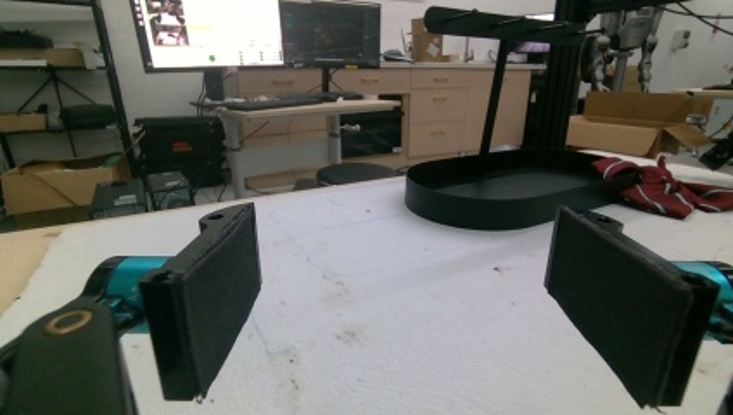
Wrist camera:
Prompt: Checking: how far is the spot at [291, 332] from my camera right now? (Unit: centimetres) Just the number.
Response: 20.2

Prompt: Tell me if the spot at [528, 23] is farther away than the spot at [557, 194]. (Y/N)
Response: Y

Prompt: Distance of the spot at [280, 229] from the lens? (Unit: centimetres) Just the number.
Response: 34.0

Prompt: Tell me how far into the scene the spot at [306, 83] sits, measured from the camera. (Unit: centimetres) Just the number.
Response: 253.2

